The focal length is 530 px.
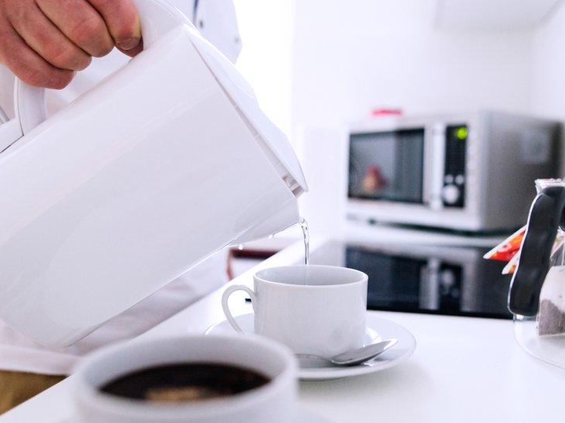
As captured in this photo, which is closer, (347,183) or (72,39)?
(72,39)

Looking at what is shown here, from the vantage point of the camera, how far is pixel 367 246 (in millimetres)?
1284

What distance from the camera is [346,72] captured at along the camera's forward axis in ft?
6.24

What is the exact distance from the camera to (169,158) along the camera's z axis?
1.19 feet

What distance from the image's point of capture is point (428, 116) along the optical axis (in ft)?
4.54

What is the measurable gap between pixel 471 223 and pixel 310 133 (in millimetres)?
533

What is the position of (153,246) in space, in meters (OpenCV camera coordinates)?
(-0.09, 0.03, 0.39)

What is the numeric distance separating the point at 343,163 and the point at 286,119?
0.46 meters

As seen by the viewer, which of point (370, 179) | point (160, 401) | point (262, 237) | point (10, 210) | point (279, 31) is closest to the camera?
point (160, 401)

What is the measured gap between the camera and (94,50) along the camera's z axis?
1.36 feet

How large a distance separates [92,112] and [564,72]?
1266 mm

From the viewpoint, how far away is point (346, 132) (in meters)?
1.61

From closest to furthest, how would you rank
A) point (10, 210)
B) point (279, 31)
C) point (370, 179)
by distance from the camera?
point (10, 210), point (370, 179), point (279, 31)

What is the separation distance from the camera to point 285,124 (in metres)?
2.02

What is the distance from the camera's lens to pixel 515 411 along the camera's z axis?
14.5 inches

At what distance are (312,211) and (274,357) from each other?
4.40 ft

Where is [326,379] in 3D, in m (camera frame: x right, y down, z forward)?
(0.03, 0.13, 0.41)

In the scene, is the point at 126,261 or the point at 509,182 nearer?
the point at 126,261

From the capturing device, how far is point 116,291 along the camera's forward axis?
0.41m

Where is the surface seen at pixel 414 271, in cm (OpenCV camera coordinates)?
(24, 11, 94)

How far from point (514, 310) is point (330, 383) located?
154 millimetres

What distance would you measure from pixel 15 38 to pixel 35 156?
0.38 feet

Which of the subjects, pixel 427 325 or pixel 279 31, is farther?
pixel 279 31
